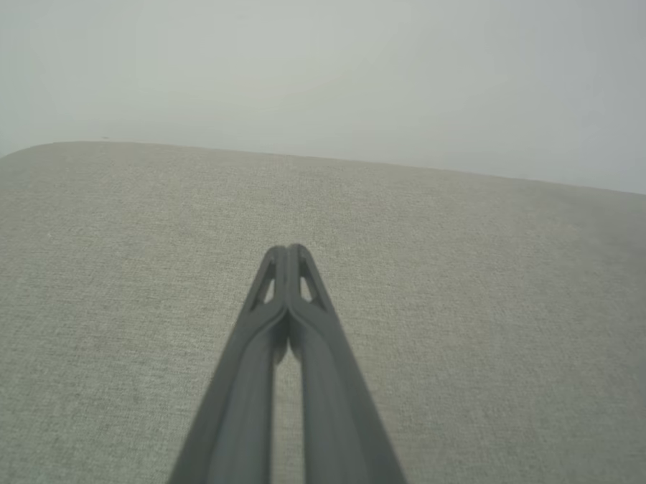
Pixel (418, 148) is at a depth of sixty-nine centimetres.
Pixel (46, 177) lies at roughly thirty-seven centimetres from the camera.
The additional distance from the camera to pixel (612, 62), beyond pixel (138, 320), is thirty-eight centimetres.
